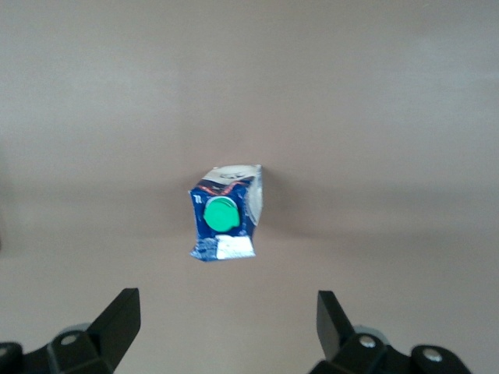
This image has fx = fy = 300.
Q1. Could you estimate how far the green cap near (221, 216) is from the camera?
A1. 299 mm

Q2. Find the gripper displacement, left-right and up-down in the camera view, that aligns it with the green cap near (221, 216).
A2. 18 mm to the left and 16 mm up

